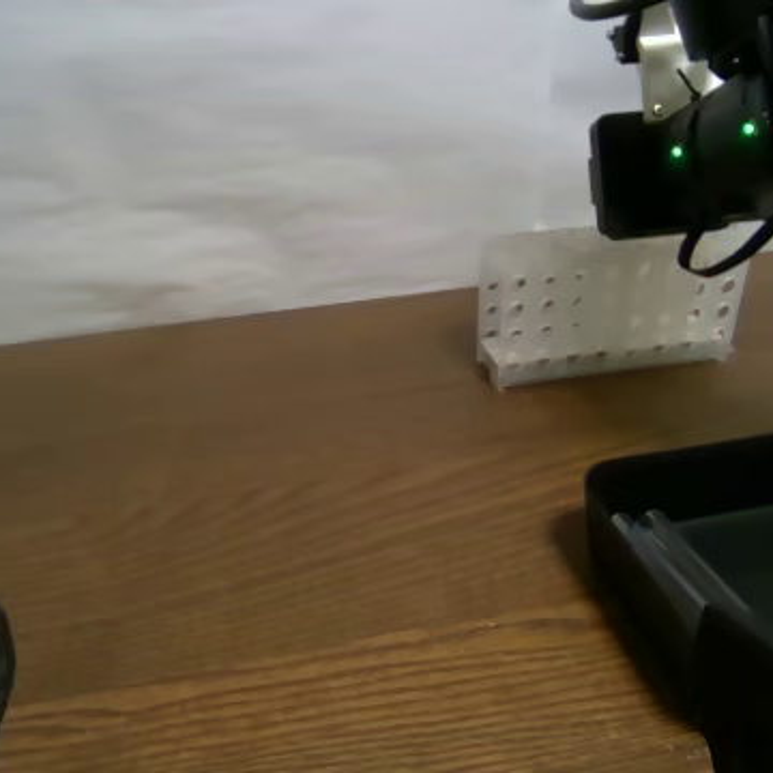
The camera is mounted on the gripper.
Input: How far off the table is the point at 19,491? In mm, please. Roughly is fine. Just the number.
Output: 0
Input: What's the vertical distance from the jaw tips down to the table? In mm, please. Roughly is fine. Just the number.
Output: 174
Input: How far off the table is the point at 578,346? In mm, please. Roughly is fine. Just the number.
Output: 25
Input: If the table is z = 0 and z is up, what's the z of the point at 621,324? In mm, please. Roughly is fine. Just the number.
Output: 37
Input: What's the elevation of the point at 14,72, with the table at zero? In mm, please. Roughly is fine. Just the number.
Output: 214
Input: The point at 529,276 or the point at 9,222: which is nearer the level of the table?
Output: point at 529,276
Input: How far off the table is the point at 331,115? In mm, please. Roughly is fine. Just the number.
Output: 164
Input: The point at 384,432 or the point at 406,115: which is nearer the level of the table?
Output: point at 384,432
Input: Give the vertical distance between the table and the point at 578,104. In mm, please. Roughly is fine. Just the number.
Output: 155
